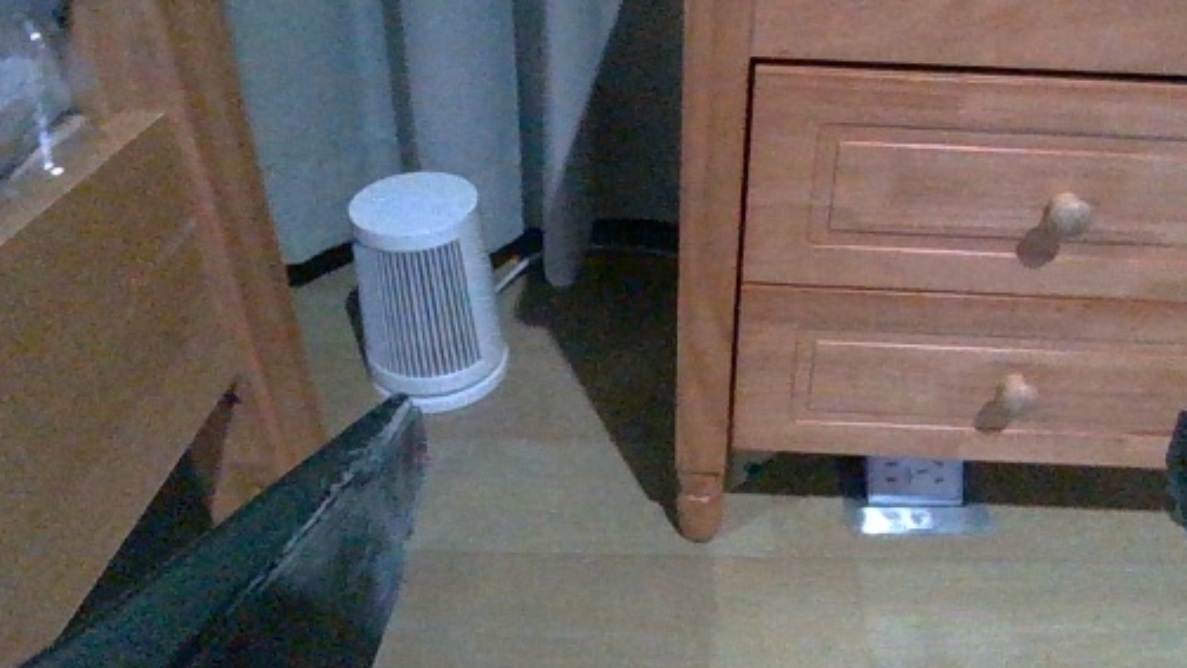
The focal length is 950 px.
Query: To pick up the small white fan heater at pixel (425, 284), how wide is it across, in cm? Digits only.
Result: 12.1
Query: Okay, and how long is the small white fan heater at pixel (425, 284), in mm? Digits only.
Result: 223
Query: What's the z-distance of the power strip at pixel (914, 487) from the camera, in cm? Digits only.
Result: 76.6
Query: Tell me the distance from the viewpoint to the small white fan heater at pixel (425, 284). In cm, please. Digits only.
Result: 82.5
